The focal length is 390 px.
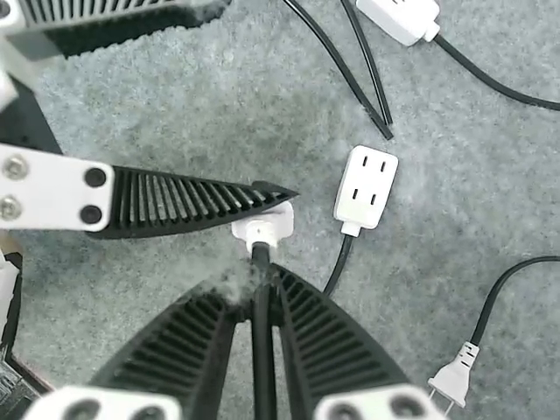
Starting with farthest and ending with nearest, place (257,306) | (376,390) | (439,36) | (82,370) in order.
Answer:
(439,36)
(82,370)
(257,306)
(376,390)

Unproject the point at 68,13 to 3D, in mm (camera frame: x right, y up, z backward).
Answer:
(-71, 63, -127)

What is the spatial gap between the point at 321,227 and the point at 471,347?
12.7cm

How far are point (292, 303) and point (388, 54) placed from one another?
0.748 feet

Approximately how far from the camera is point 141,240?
10.08 inches

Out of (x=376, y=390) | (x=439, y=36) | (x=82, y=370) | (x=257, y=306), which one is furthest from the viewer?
(x=439, y=36)

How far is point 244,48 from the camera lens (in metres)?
0.269

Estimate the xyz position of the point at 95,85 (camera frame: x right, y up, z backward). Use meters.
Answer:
(-0.126, 0.082, -0.259)

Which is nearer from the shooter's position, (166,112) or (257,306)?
(257,306)

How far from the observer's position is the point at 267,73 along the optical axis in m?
0.269

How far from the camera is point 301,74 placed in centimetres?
27.1

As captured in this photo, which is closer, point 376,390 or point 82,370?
point 376,390

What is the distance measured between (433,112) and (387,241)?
0.096 m

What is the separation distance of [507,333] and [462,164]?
12.0cm

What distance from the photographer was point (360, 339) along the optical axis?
0.292ft

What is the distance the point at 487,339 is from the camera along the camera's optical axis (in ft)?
0.888

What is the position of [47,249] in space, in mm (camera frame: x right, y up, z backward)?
(-153, -25, -251)

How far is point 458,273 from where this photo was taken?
0.891 feet

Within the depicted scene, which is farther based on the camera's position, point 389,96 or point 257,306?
point 389,96

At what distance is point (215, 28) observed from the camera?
0.269 metres

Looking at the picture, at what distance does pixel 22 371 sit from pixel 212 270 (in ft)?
0.430

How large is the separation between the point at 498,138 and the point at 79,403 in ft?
0.964

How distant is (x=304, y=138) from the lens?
0.879 feet
